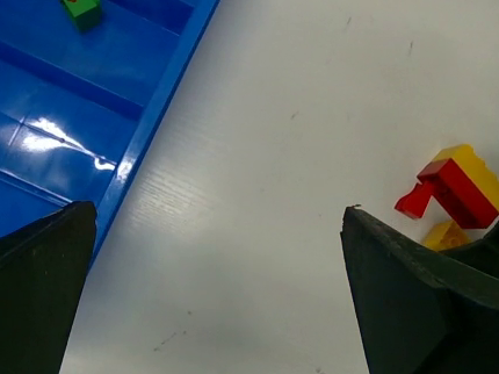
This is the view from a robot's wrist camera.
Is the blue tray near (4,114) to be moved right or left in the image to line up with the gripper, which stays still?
Right.
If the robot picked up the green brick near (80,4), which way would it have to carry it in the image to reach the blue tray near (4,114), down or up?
Down.
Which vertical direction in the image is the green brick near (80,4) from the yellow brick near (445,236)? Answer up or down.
Up.
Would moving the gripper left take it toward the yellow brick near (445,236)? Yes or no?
No.
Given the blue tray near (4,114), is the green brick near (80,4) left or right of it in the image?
Right.
